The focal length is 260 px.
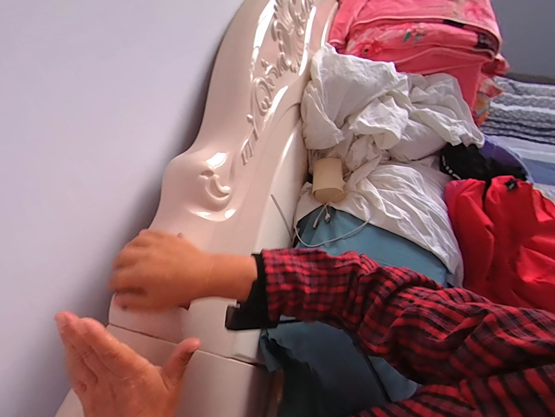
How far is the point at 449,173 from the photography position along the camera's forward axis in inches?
29.26

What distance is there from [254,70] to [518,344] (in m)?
0.60

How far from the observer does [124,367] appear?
260mm

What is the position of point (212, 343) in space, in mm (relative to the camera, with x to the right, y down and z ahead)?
(-102, 212, 408)

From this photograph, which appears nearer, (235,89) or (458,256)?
(235,89)

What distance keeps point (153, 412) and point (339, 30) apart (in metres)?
1.21

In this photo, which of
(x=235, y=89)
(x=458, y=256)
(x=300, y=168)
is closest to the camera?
(x=235, y=89)

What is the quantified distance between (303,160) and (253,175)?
31.5 centimetres

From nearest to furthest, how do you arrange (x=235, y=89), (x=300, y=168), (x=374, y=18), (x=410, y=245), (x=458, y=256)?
(x=235, y=89)
(x=410, y=245)
(x=458, y=256)
(x=300, y=168)
(x=374, y=18)

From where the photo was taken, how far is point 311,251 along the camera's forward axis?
35.5cm

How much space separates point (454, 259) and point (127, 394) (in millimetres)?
674

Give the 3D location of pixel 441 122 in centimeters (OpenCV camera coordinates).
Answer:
(45.8, -24.0, 72.3)

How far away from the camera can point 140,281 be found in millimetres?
305

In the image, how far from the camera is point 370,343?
28.7 cm

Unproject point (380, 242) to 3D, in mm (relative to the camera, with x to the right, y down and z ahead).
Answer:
(228, 76, 571)

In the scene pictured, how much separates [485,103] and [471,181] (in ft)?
1.59

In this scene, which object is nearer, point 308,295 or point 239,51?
point 308,295

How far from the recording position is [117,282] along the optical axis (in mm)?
314

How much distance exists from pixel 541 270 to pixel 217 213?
32.70 inches

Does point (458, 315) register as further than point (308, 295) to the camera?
No

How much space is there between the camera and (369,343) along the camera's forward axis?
0.29 meters

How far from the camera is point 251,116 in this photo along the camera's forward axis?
1.687ft

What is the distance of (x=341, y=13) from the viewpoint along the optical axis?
1.04 meters
